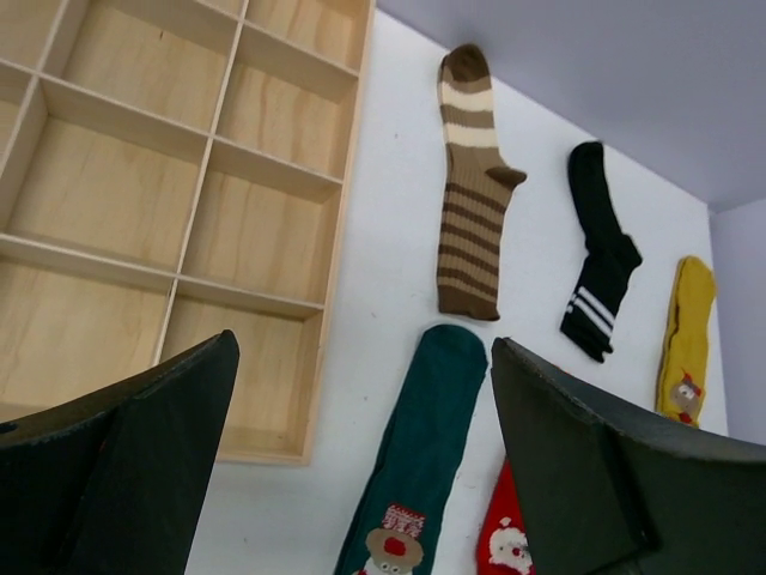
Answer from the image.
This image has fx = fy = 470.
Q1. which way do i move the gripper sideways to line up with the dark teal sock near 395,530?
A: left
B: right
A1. B

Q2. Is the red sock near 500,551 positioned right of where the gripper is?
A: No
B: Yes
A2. B

